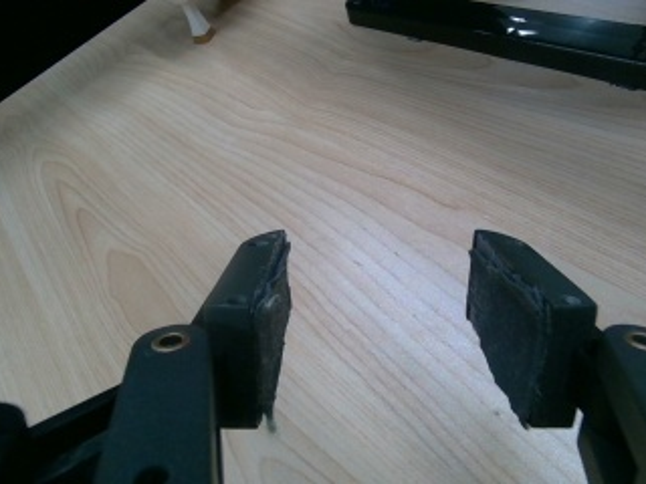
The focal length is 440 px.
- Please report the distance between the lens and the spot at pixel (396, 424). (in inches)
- Approximately 6 in
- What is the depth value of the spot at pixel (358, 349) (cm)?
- Approximately 17 cm
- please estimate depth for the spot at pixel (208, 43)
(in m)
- Approximately 0.38 m
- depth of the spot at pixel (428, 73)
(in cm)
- Approximately 26 cm
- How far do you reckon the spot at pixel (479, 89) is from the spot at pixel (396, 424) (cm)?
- Approximately 18 cm
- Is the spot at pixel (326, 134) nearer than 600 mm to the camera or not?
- Yes
